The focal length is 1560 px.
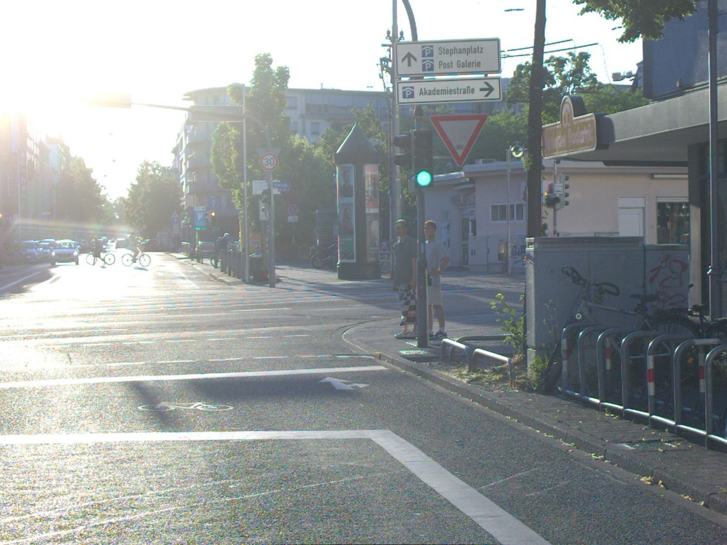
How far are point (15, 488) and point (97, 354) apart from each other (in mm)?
11831

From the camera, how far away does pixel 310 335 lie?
83.8 feet

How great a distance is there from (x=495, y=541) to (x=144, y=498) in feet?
7.95

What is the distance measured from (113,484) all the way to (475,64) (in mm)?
13107

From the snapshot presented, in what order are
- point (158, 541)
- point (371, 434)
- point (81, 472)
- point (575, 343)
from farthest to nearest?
point (575, 343) → point (371, 434) → point (81, 472) → point (158, 541)

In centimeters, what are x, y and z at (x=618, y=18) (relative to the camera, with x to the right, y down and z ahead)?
(295, -291, 1797)

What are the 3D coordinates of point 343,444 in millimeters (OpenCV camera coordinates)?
(-154, 1313, 11971)

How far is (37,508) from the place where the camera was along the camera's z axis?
904 centimetres

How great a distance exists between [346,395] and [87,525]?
7410 millimetres

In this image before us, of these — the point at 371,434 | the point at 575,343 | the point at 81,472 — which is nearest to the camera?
the point at 81,472

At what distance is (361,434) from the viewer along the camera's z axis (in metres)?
12.6

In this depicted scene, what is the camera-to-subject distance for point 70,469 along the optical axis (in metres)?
10.6

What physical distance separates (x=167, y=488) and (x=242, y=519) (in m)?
1.23

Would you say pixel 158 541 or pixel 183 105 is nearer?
pixel 158 541

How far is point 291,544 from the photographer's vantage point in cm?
794

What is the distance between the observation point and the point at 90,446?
463 inches

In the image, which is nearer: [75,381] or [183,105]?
[75,381]

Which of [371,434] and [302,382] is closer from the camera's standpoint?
[371,434]

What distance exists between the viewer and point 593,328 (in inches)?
567

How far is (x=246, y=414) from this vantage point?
1397 centimetres

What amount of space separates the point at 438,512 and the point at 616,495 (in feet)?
4.09

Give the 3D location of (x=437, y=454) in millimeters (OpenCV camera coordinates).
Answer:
(545, 1332, 11455)

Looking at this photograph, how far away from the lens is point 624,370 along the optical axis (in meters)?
14.5
